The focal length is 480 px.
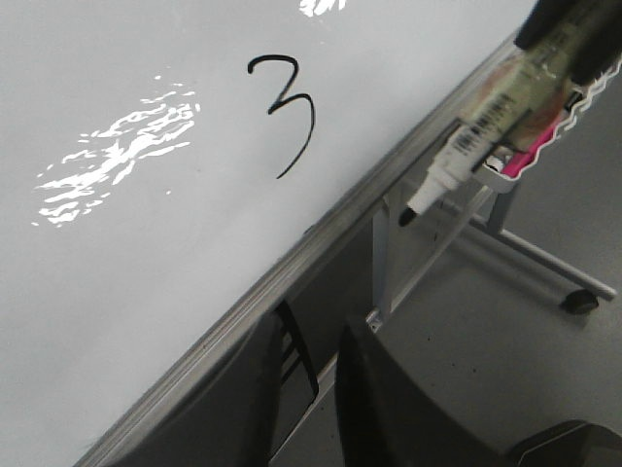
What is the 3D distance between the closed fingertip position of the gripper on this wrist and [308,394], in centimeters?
50.1

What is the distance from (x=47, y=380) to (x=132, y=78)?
153mm

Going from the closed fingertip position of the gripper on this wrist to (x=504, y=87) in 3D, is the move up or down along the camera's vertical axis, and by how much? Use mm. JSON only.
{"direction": "up", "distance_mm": 75}

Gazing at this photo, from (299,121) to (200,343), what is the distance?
0.144m

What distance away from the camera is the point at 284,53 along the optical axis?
287mm

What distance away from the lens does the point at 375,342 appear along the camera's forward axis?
0.097 metres

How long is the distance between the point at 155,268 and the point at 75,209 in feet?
0.160

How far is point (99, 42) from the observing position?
23.4cm

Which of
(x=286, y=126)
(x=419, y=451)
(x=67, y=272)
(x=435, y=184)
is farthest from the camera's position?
(x=286, y=126)

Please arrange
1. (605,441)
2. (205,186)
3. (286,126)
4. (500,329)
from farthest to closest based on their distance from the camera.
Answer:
1. (500,329)
2. (605,441)
3. (286,126)
4. (205,186)

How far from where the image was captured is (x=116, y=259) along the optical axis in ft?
0.803

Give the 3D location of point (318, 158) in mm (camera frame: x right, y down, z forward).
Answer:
(4, -36, 306)

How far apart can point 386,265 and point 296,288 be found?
0.941ft

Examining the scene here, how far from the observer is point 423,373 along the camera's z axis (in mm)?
1064

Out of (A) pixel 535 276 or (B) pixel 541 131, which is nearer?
(B) pixel 541 131

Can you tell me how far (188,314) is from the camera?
26.7 centimetres

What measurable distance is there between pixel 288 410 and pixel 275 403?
48.9 cm

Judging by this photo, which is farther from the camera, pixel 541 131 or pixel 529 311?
pixel 529 311

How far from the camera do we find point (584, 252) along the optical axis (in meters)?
1.188

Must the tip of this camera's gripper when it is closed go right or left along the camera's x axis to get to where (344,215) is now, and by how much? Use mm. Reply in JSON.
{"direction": "right", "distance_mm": 22}

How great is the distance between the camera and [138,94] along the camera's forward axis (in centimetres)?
24.5

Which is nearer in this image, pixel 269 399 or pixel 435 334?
pixel 269 399

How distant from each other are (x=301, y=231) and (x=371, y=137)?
8.3 centimetres

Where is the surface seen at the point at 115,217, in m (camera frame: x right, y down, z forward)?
(-0.099, 0.002, 0.243)

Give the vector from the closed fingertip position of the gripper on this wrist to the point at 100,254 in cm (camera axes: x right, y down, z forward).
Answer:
(-10.5, -1.3, 12.4)

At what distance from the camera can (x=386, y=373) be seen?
0.085 m

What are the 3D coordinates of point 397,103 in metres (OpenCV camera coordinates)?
(0.061, -0.078, 0.339)
